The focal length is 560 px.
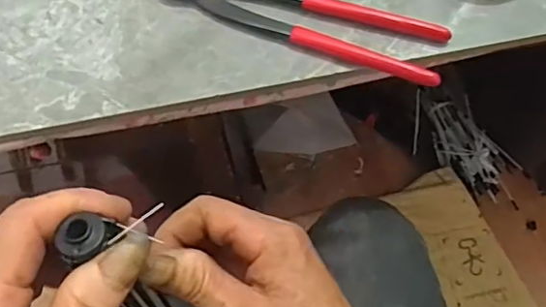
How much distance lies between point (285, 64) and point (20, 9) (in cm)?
19.5

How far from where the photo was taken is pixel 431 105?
118.7 centimetres

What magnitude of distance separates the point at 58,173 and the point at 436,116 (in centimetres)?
81.1

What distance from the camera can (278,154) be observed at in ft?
3.919

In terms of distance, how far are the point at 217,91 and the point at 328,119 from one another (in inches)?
31.50

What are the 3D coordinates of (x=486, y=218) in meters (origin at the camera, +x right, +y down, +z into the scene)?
(0.456, 0.138, 1.177)

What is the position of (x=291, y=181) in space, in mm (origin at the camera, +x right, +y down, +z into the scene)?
(41, 59, 1190)

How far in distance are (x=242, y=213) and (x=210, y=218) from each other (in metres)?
0.016

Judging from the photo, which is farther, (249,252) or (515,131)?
(515,131)

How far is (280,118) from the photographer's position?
45.94 inches

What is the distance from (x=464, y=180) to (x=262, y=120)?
43.4 cm

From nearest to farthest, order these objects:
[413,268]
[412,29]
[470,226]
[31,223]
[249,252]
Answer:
[31,223]
[249,252]
[412,29]
[413,268]
[470,226]

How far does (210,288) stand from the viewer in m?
0.262

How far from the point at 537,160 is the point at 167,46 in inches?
32.05

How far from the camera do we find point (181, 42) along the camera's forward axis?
38.1cm

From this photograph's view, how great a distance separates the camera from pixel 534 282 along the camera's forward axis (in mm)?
1120

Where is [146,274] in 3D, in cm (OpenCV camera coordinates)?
(-5.8, 5.5, 26.1)

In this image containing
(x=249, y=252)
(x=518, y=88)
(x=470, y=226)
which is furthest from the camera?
(x=470, y=226)

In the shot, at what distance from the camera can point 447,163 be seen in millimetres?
1144

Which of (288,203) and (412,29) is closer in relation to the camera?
(412,29)

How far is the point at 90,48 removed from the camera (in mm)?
383

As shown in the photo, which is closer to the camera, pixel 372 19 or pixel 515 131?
pixel 372 19

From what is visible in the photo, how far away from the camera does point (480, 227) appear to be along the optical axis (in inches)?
43.94
